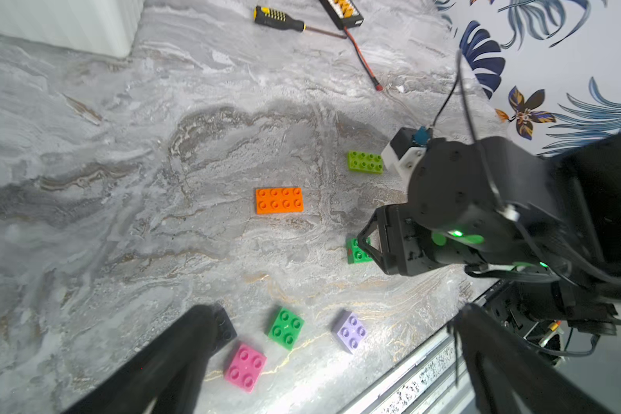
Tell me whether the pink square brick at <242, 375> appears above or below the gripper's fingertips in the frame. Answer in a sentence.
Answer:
The pink square brick at <242, 375> appears below the gripper's fingertips in the frame.
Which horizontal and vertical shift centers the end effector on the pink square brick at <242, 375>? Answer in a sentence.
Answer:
For the TCP to aim directly at the pink square brick at <242, 375>, the required in-plane correction is 9.7 centimetres to the left and 21.0 centimetres down.
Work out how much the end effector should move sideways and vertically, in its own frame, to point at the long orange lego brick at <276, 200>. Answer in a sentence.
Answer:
To center the long orange lego brick at <276, 200> on the tool axis, the gripper moves 8.3 centimetres to the left and 10.8 centimetres down.
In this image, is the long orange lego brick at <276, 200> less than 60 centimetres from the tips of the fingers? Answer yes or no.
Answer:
Yes
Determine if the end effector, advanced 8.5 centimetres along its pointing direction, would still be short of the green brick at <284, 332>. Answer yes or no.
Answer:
Yes
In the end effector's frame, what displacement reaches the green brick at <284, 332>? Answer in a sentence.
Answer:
In the end effector's own frame, reaching the green brick at <284, 332> takes a move of 6.0 centimetres to the left, 20.1 centimetres down and 12.7 centimetres forward.
